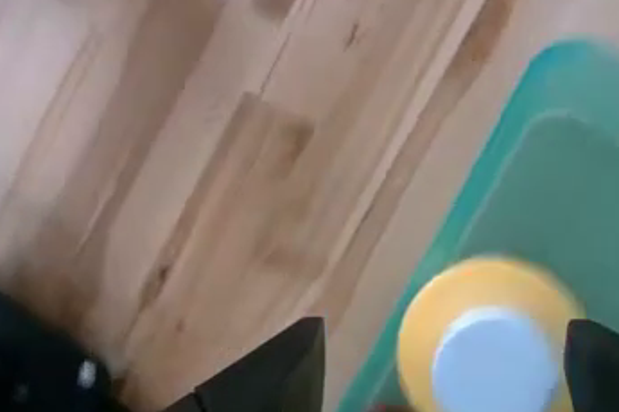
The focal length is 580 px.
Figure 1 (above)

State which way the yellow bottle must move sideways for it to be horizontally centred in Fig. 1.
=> left
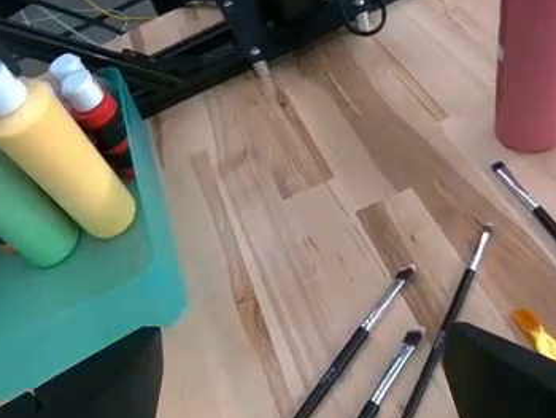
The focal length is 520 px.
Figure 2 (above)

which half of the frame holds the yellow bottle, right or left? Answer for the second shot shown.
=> left
